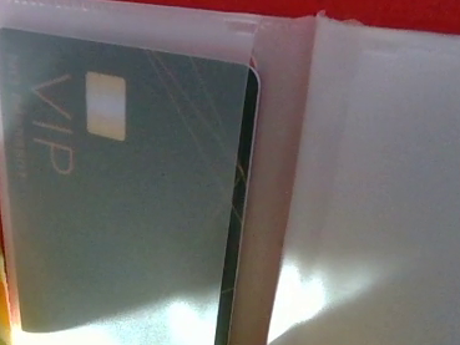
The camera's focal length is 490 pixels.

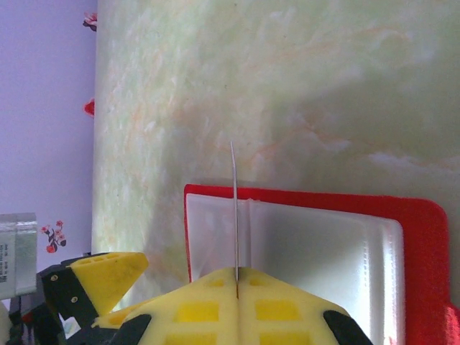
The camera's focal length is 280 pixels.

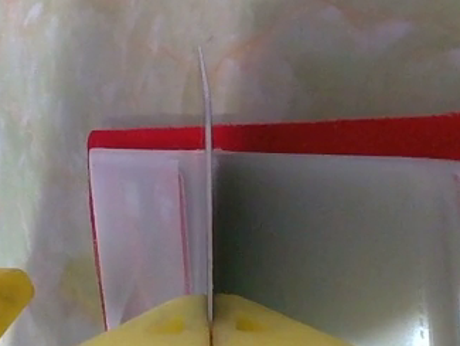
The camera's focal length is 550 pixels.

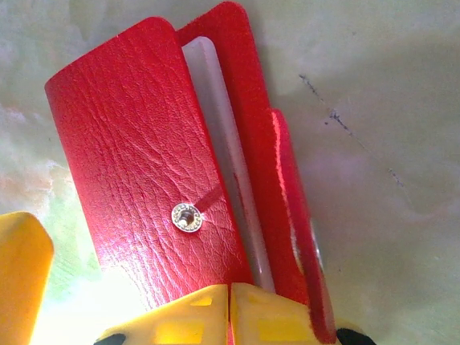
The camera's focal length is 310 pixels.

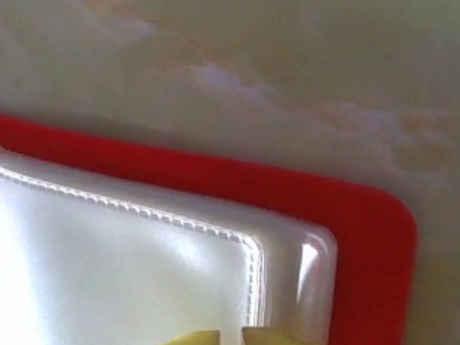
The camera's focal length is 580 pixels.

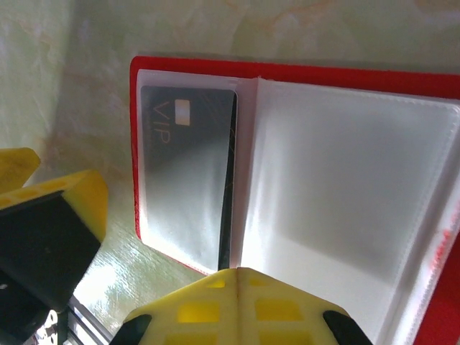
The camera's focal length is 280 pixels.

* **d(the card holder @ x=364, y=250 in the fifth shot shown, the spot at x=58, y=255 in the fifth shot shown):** 55mm
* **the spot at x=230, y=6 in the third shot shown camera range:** 135mm
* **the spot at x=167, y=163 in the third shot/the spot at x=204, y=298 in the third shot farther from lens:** The spot at x=167, y=163 in the third shot
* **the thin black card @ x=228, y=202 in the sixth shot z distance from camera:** 126mm
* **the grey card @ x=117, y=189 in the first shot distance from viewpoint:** 96mm
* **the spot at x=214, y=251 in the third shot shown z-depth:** 134mm
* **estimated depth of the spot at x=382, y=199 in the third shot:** 94mm
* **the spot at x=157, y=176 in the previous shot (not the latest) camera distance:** 101mm
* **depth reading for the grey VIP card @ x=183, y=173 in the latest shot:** 135mm
